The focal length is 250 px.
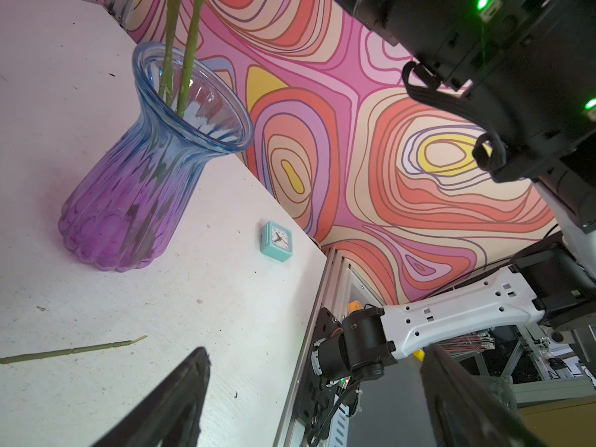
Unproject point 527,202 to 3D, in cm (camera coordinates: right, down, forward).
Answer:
(49.9, -4.4, 50.9)

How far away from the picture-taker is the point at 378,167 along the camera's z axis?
569mm

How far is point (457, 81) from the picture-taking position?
0.395 feet

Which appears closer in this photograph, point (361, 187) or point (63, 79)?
point (63, 79)

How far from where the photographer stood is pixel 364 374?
35.8 centimetres

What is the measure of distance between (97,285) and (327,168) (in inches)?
18.70

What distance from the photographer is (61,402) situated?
231 millimetres

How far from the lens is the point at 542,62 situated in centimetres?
9.6

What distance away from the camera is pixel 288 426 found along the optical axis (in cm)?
35.8

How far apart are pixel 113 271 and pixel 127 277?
0.01 m

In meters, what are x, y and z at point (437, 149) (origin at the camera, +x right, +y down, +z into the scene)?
(0.302, -0.150, 0.515)

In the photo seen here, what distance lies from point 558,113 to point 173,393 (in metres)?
0.17

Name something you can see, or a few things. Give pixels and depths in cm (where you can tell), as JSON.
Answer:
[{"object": "teal clock", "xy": [277, 240], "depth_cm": 50.0}, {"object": "purple-and-blue glass vase", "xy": [127, 193]}]

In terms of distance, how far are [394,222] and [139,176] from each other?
0.55 meters

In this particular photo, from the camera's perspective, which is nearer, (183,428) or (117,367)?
(183,428)

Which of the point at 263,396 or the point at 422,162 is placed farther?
the point at 422,162

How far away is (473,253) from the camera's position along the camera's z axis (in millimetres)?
597

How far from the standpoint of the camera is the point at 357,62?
0.49 meters
